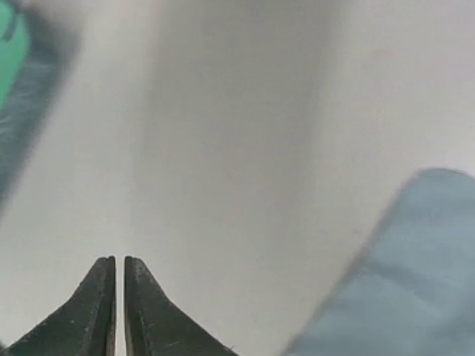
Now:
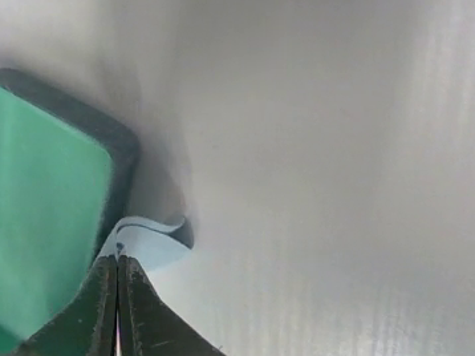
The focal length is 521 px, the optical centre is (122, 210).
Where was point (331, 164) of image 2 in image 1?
[259, 123]
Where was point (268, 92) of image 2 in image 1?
[230, 75]
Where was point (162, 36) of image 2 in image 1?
[172, 31]
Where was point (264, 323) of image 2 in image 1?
[197, 238]
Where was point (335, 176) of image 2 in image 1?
[260, 132]
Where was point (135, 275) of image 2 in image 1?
on the gripper
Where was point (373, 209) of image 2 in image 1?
[280, 154]
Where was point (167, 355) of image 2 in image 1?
on the gripper
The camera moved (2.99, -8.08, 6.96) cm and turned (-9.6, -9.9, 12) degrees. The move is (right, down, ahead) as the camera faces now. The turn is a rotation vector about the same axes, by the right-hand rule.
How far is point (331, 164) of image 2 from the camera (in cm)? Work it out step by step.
Same point in image 1: (259, 123)
Lens distortion: small
Without the rotation = (259, 123) rotated by (9.6, 9.9, -12) degrees = (336, -19)
Parallax in y = -19 - 164 = -183 px
Pixels from centre = -19 - 210 = -229 px
Depth = (focal length · move down - pixels from centre · move ahead) / parallax = (521 · (-8.08) - (-229) · 6.96) / (-183) = (-4209.68 - (-1593.84)) / (-183) = -2615.84 / (-183) = 14.3 cm
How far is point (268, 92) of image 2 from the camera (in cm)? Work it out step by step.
Same point in image 1: (230, 75)
Lens distortion: small
Without the rotation = (230, 75) rotated by (9.6, 9.9, -12) degrees = (294, -65)
Parallax in y = -65 - 92 = -157 px
Pixels from centre = -65 - 210 = -275 px
Depth = (focal length · move down - pixels from centre · move ahead) / parallax = (521 · (-8.08) - (-275) · 6.96) / (-157) = (-4209.68 - (-1914)) / (-157) = -2295.68 / (-157) = 14.6 cm
